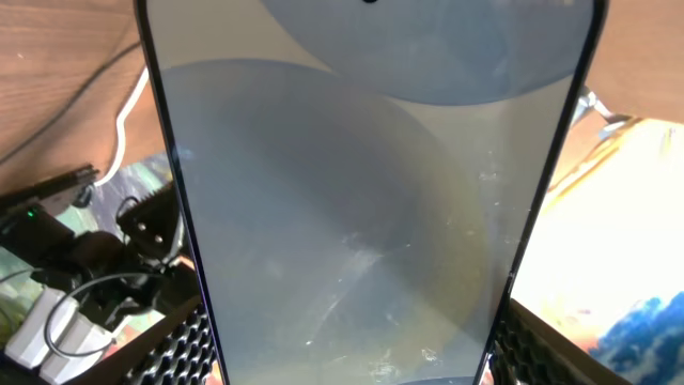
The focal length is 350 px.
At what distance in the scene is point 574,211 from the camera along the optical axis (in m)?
0.983

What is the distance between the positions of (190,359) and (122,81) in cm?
53.5

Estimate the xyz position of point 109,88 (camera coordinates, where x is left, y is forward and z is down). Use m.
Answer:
(0.322, 0.475, -0.145)

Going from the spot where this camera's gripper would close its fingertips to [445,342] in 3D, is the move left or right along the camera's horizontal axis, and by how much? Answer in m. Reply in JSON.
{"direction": "right", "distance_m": 0.026}

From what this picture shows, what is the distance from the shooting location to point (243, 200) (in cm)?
6.8

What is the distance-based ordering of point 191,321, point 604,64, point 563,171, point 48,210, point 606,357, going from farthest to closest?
point 606,357
point 563,171
point 604,64
point 48,210
point 191,321

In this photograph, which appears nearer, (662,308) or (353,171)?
(353,171)

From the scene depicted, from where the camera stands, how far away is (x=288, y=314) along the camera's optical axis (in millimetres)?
80

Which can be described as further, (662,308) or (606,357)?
(606,357)

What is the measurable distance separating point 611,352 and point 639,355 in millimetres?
92

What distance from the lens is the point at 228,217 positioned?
2.74 inches

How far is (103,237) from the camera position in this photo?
0.474 meters

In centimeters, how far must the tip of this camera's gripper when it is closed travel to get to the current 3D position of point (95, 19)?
43.5

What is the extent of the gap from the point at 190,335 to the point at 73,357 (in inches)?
24.05

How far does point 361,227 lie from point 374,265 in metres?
0.010

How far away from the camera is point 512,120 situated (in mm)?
62

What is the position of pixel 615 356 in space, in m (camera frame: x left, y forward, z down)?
(-0.928, 1.171, 0.557)

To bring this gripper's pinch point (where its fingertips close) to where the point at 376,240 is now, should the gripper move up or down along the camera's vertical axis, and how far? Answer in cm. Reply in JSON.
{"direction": "up", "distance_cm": 2.4}

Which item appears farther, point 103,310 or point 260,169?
point 103,310

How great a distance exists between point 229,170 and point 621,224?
123.7 centimetres

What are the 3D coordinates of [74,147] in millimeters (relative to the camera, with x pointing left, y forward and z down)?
(395, 505, -68)

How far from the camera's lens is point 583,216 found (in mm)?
988

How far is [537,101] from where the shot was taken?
2.36 inches

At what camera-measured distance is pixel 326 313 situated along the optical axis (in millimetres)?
80

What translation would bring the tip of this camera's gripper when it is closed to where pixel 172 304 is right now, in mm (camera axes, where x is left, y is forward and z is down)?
(226, 364, 114)

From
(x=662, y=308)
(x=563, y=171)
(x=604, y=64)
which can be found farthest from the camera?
(x=662, y=308)
